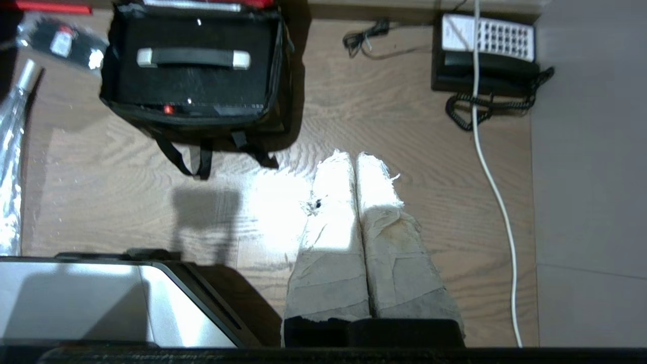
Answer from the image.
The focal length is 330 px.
### In the actual world, the spot at pixel 279,288 is how far from the spot at pixel 94,172 (m)?
0.470

### Can you see a black desk telephone? (Y/N)
Y.

### Compared to the spot at pixel 632,149, how much farther from the lens is the spot at pixel 544,173 (m)?
0.192

